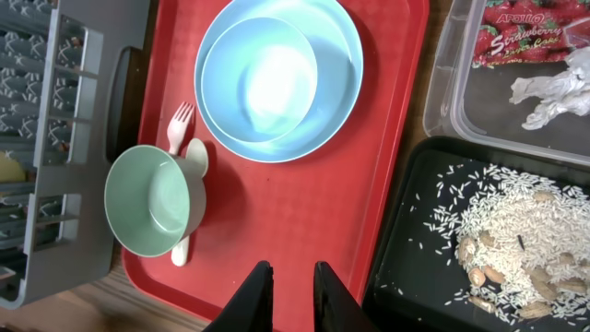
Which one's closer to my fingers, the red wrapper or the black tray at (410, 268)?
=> It's the black tray.
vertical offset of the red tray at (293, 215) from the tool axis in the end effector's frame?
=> The up/down move of the end effector in its own frame that lines it up with the red tray at (293, 215) is 0.11 m down.
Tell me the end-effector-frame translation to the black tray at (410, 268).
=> Go 0.12 m to the right, 0.14 m down and 0.15 m forward.
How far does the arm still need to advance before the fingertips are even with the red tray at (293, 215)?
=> About 0.20 m, forward only.
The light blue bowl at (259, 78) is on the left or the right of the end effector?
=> Left, I think.
